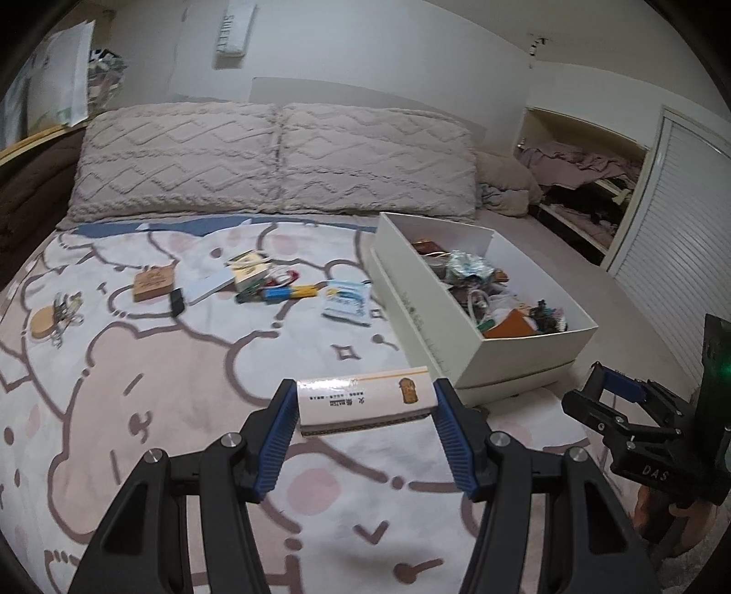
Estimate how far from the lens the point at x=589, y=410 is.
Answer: 132 mm.
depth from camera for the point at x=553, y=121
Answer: 1019 mm.
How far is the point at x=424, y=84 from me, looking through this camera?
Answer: 968 mm.
